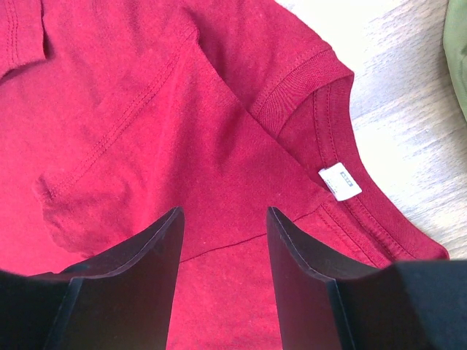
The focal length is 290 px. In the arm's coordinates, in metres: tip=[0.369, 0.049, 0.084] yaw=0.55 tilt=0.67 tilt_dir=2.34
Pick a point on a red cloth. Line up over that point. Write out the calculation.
Red cloth: pixel (143, 109)
Going straight down, the gripper lands at: (242, 184)
Gap right in the image ≈ -0.073 m
Gap up in the image ≈ 0.055 m
Image right, in the arm's axes = (cos(yaw), sin(yaw)) = (cos(0.55), sin(0.55)) = (0.853, 0.523)
Image up, in the arm's axes = (-sin(yaw), cos(yaw)) = (-0.523, 0.853)
Move = gap right × image right + gap up × image up = -0.073 × (0.853, 0.523) + 0.055 × (-0.523, 0.853) = (-0.091, 0.009) m
Target = tip + move = (0.369, 0.049) + (-0.091, 0.009) = (0.278, 0.058) m
Distance to move = √((-0.091)² + 0.009²) = 0.091 m
Lined up to begin with (within 0.02 m)? 0.091 ≥ 0.02, so no
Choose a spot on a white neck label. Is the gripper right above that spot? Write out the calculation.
White neck label: pixel (336, 176)
Going straight down, the gripper lands at: (242, 184)
Gap right in the image ≈ 0.066 m
Gap up in the image ≈ 0.009 m
Image right, in the arm's axes = (cos(yaw), sin(yaw)) = (cos(0.55), sin(0.55)) = (0.853, 0.523)
Image up, in the arm's axes = (-sin(yaw), cos(yaw)) = (-0.523, 0.853)
Move = gap right × image right + gap up × image up = 0.066 × (0.853, 0.523) + 0.009 × (-0.523, 0.853) = (0.052, 0.042) m
Target = tip + move = (0.369, 0.049) + (0.052, 0.042) = (0.421, 0.091) m
Distance to move = √(0.052² + 0.042²) = 0.067 m
Lined up (within 0.02 m)? 0.067 ≥ 0.02, so no
